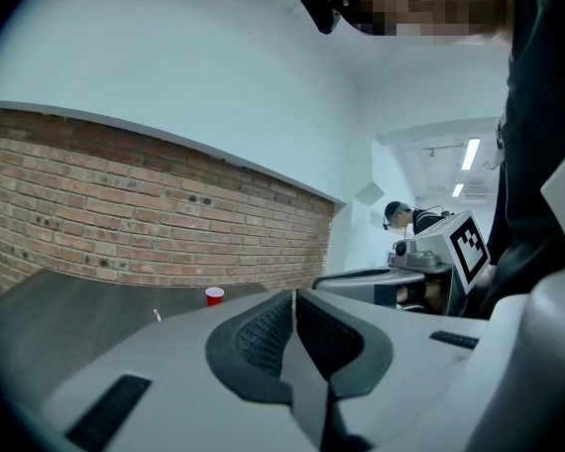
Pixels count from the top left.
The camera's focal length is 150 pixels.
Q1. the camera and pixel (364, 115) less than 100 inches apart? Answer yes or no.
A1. Yes.

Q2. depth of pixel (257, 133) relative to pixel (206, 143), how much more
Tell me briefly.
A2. About 5.4 inches further away.

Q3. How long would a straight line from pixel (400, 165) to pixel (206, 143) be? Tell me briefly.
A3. Roughly 157.8 inches.

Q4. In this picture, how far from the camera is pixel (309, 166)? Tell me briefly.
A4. Depth: 38.0 inches.

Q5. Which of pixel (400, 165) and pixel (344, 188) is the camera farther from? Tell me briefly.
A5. It's pixel (400, 165).

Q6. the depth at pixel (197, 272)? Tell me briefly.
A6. Depth: 28.6 inches.

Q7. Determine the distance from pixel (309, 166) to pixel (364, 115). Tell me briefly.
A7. It's about 44.8 inches.

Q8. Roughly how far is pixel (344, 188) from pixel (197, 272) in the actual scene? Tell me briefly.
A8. 50.5 inches or so.

